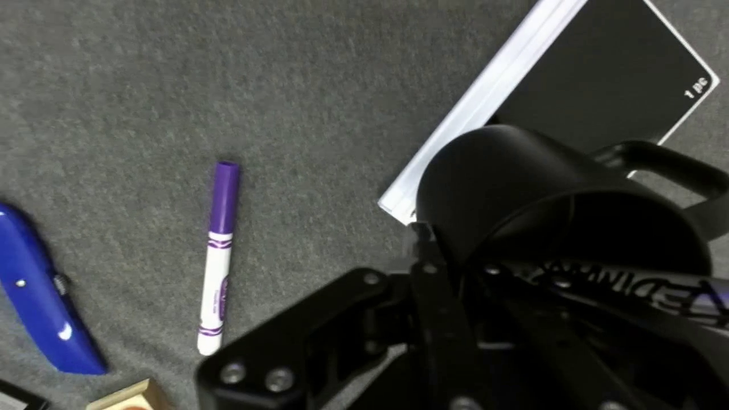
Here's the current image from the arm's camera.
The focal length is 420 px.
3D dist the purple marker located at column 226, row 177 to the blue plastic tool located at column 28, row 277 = 14.3 cm
